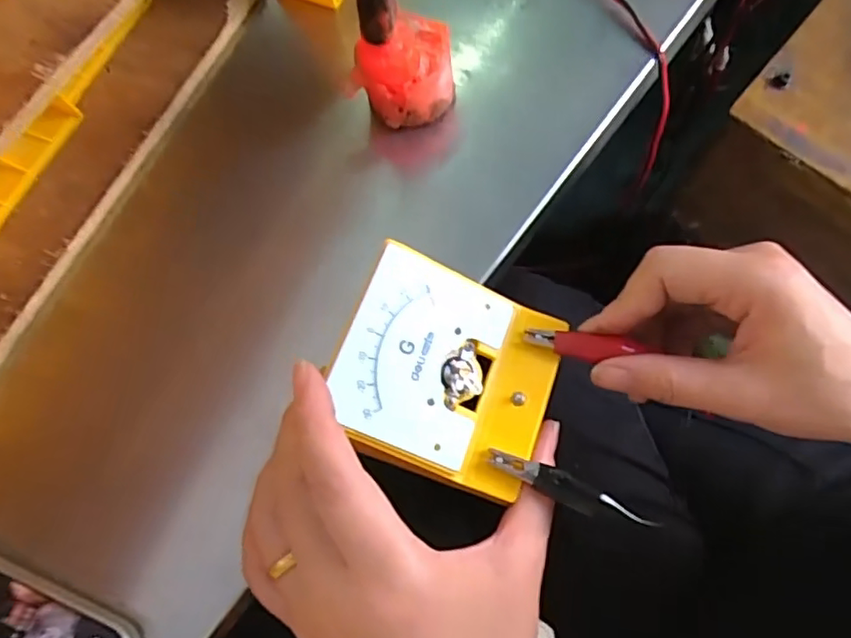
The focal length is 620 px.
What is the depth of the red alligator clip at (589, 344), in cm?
26.4
